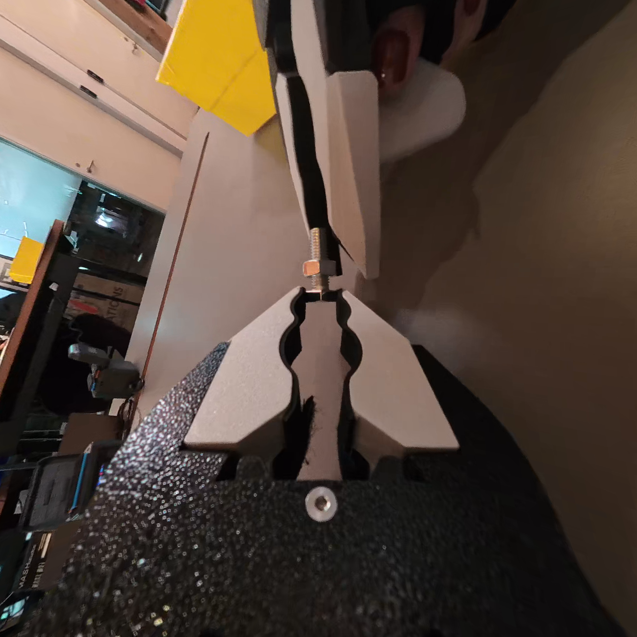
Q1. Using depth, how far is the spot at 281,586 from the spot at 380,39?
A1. 0.139 m.

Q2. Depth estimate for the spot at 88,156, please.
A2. 3.152 m.

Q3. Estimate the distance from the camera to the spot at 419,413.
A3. 0.071 m.

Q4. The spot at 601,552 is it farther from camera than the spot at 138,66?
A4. No.

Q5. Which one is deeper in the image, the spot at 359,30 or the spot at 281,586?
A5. The spot at 359,30.

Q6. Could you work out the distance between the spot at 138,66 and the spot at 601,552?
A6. 5.492 m.

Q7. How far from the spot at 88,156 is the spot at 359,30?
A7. 4.503 m.

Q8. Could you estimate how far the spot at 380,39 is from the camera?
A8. 0.085 m.

